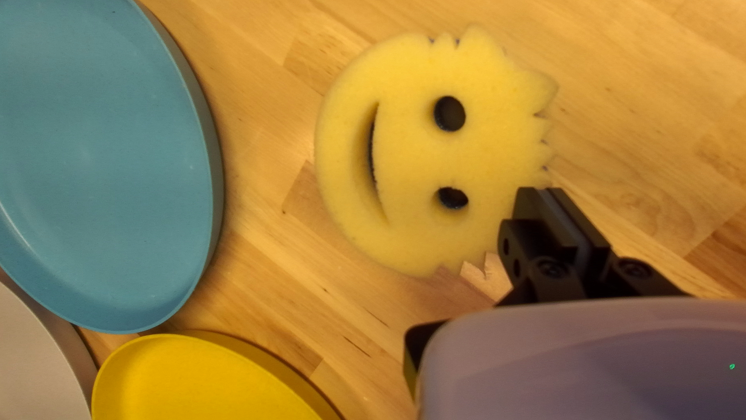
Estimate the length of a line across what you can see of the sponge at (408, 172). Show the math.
Physical size ≈ 10.0 cm
Edge pixels: (353, 244), (504, 51)
Size in the image = √((504 − 353)² + (244 − 51)²) = 245 px
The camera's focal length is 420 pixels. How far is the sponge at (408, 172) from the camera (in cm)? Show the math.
Depth = focal length × physical size / size in the image = 420 × 10.0 / 245 = 17.1 cm
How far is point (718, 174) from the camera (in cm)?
16.9
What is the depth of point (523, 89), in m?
0.154
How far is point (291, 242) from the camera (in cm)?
25.3
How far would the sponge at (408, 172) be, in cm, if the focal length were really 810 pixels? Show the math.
Depth = focal length × physical size / size in the image = 810 × 10.0 / 245 = 33.1 cm
